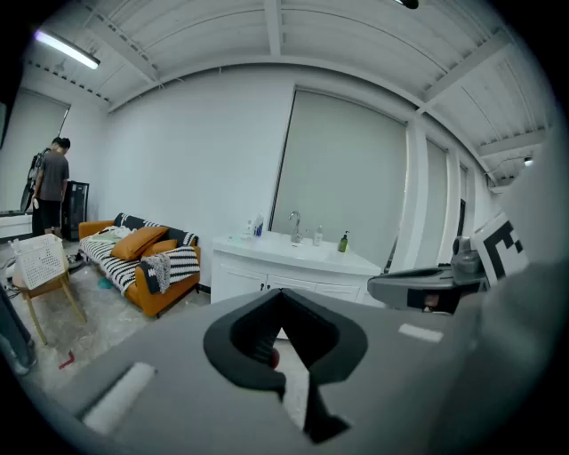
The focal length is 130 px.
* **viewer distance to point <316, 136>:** 1.285 metres
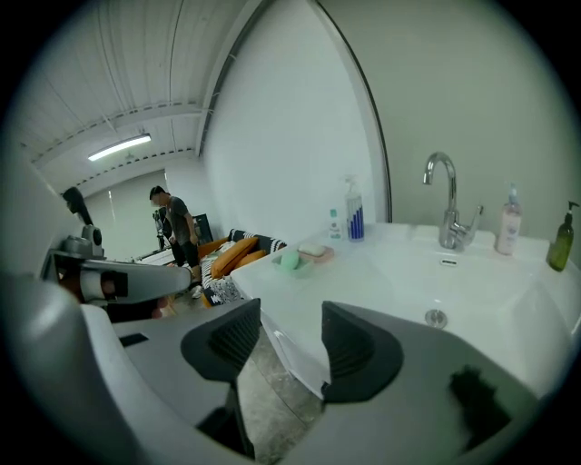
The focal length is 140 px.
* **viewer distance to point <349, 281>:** 0.277 metres
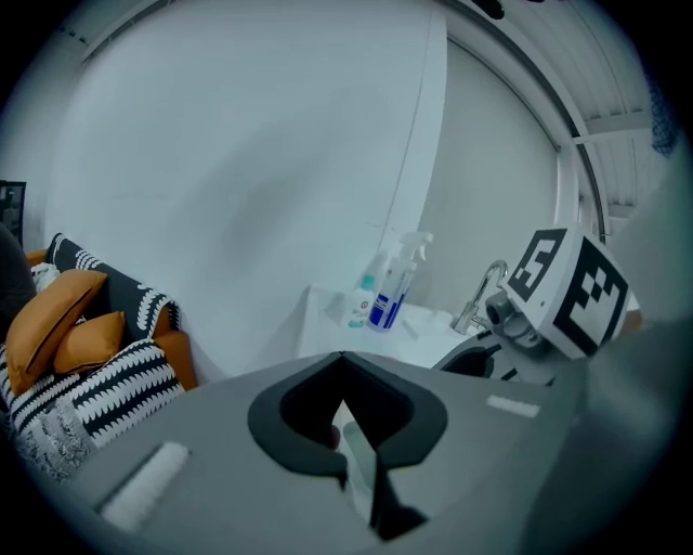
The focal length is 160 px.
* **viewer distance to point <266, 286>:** 0.413 metres
